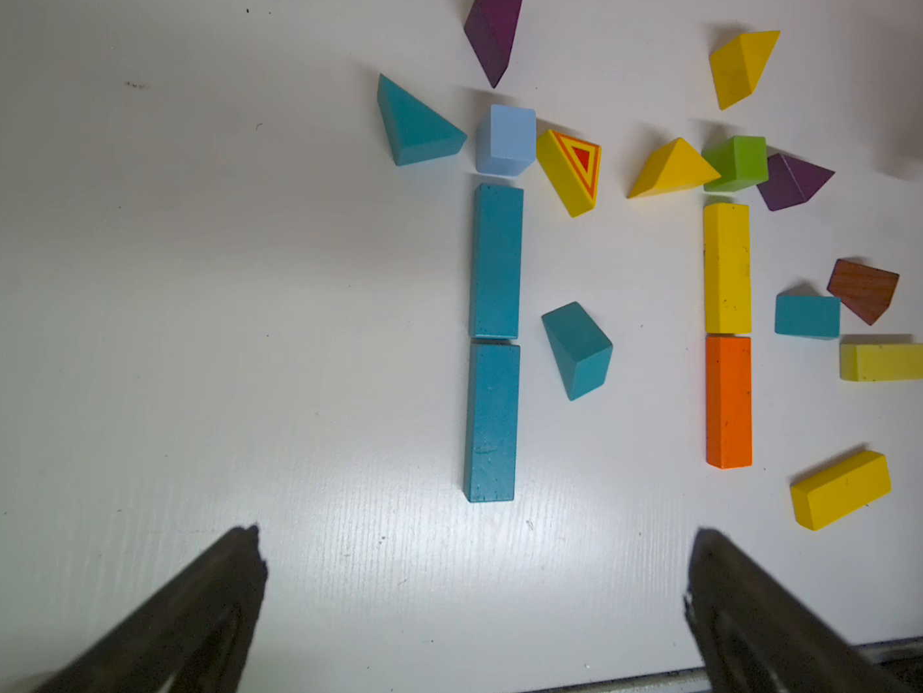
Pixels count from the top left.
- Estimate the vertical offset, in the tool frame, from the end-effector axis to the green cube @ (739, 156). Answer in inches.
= 1.4 up
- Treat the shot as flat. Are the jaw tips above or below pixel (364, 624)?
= above
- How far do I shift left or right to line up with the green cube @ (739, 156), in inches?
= 7.3 right
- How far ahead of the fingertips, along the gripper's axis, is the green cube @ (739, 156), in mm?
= 257
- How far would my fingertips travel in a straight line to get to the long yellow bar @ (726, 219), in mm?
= 314
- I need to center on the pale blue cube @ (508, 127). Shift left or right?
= right
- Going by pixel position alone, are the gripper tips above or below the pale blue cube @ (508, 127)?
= below
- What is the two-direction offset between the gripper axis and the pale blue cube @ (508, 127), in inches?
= 0.8 right; 2.3 up
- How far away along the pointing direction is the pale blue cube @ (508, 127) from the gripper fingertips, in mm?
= 214
